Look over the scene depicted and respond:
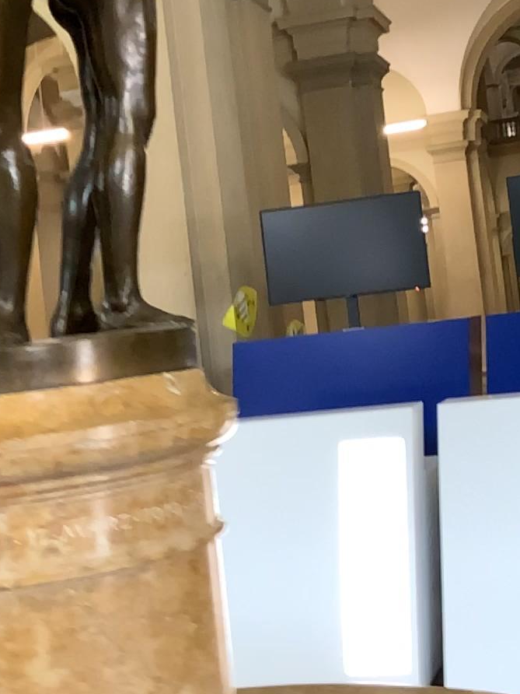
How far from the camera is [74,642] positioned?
1529 mm

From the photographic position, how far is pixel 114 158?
5.65 feet

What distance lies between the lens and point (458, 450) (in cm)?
477

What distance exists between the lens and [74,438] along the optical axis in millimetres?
1509

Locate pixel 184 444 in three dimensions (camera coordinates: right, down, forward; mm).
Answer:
(-95, 123, 1605)

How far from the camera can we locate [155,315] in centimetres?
170

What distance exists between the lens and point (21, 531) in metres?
1.52

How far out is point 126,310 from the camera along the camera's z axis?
1715mm

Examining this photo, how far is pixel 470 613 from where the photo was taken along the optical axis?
4806 mm

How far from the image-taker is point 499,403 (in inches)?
186
